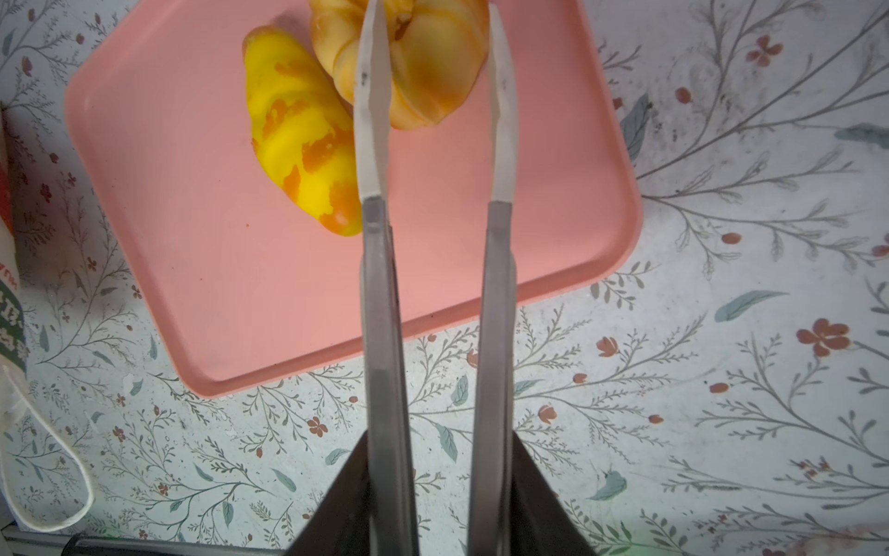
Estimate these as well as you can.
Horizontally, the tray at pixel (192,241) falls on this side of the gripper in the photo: left
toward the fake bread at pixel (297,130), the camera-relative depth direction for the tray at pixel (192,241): closer
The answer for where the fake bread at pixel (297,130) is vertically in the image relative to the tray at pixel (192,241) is up.
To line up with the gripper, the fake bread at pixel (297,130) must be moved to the right in this image.
